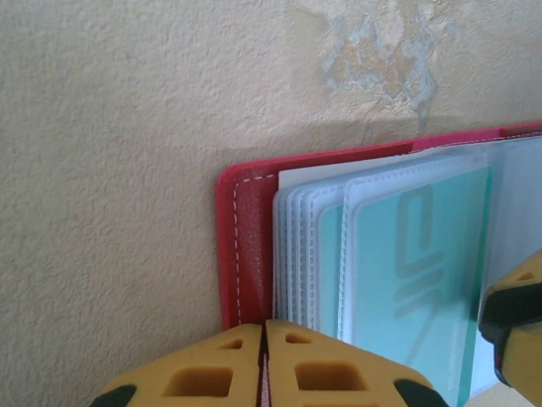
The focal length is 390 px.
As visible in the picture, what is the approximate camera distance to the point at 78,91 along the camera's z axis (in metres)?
0.065

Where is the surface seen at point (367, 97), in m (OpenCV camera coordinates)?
(0.025, -0.027, 0.100)

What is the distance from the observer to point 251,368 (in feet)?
0.225

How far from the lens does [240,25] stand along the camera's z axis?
7.8cm

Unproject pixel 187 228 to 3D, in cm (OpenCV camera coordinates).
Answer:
(-1.8, 0.5, 8.2)

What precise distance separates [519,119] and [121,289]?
0.469ft

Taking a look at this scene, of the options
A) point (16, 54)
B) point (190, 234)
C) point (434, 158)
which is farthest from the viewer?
point (434, 158)

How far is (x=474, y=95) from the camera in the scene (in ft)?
0.404

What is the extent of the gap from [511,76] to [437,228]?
0.067 metres

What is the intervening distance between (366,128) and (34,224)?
0.079 meters

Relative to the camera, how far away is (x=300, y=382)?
72 millimetres

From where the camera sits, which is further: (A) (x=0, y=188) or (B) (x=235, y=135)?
(B) (x=235, y=135)

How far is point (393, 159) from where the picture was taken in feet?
0.341

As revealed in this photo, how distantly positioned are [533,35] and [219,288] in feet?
0.441

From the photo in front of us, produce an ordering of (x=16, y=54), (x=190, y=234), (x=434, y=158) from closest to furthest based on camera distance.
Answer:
(x=16, y=54) < (x=190, y=234) < (x=434, y=158)

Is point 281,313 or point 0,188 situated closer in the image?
point 0,188

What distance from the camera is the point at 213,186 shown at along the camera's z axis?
0.272 ft

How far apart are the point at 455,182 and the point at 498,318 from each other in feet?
0.150

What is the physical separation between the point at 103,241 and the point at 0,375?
30mm

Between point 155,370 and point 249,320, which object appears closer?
point 155,370

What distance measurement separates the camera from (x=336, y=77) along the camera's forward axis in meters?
0.094

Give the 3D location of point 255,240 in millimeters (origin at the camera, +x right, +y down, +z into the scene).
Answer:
(-4, 8, 88)

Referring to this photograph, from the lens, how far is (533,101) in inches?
5.59
